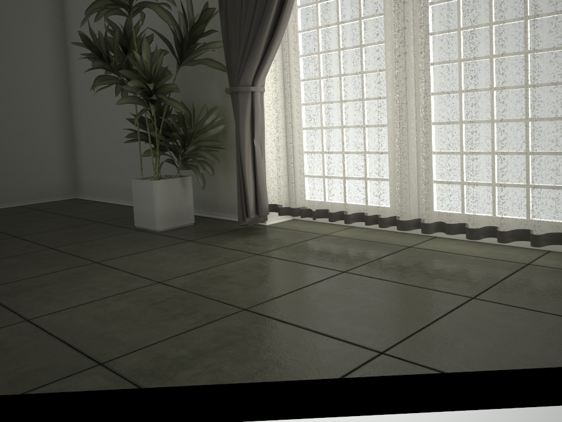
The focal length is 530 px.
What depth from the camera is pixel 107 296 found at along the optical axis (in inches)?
89.6

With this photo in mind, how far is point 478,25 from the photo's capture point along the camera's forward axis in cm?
238

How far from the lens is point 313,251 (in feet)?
9.47

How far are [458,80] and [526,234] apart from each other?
31.6 inches

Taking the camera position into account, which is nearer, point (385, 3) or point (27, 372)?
point (27, 372)

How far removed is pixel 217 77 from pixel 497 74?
6.90 ft

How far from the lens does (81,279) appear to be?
8.43 ft

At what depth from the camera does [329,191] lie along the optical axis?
3149mm

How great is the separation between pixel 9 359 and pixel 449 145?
208 centimetres

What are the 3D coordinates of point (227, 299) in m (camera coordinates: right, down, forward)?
(-0.22, 0.36, 2.17)

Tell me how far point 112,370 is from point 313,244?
164 cm

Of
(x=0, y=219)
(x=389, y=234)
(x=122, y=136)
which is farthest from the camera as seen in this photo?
(x=122, y=136)

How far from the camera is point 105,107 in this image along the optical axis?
16.8 ft

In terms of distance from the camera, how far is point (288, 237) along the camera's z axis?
328 cm

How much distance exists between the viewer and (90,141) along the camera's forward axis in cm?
543

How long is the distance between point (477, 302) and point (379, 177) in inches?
41.6

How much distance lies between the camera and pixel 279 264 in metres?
2.67

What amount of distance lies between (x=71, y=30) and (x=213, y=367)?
491 cm

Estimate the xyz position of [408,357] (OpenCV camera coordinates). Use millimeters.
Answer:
(372, 425, 1582)

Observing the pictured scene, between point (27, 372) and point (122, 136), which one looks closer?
point (27, 372)

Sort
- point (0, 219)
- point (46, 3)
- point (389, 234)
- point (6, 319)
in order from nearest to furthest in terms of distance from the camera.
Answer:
point (6, 319)
point (389, 234)
point (0, 219)
point (46, 3)

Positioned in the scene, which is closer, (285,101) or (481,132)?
(481,132)

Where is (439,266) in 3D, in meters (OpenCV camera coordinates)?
(0.74, 0.26, 2.49)
